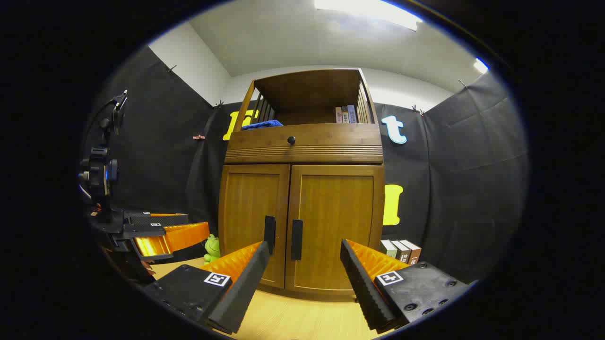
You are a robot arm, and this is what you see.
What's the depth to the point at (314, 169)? That's 0.454 metres.
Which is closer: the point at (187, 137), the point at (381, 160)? The closer one is the point at (381, 160).
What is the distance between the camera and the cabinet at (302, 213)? Close to 0.437 metres.
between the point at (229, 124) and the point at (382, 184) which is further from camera The point at (229, 124).
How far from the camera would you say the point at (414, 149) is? I'd say 0.883 metres.
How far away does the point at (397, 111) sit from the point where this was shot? Maybe 0.976 metres.
